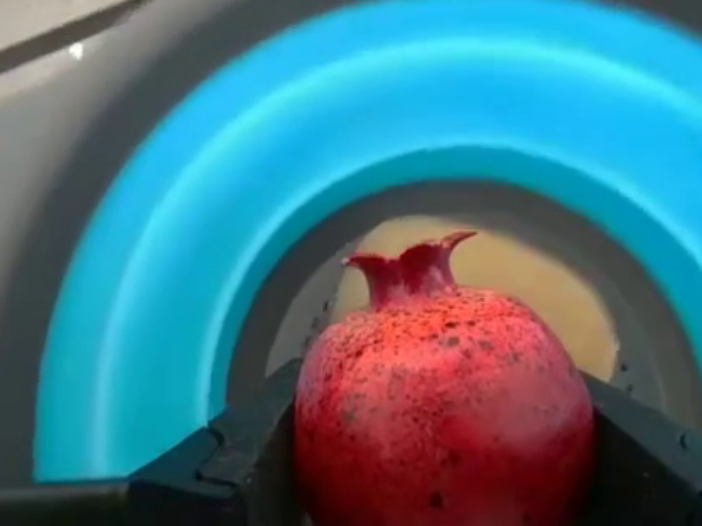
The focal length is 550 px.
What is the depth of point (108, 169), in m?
0.092
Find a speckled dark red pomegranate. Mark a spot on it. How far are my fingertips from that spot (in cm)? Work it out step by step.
Where the fingertips would meet: at (427, 377), depth ≈ 11.0 cm
Speckled dark red pomegranate: at (441, 413), depth ≈ 6.8 cm
Forward = object depth - fingertip depth = 6.8 - 11.0 = -4.2 cm
Right of the fingertips ≈ -0.2 cm
Down from the fingertips ≈ -0.3 cm
Distance = sqrt(forward^2 + right^2 + down^2) = sqrt((-4.2)^2 + (-0.2)^2 + (-0.3)^2) = 4.2 cm
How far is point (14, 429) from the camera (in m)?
0.082
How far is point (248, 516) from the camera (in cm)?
6.0
